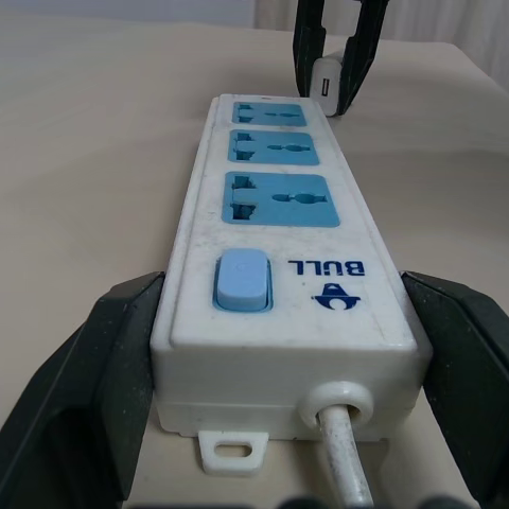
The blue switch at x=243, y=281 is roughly 1.2 cm across.
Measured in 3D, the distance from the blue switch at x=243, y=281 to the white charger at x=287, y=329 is 1.4 cm.
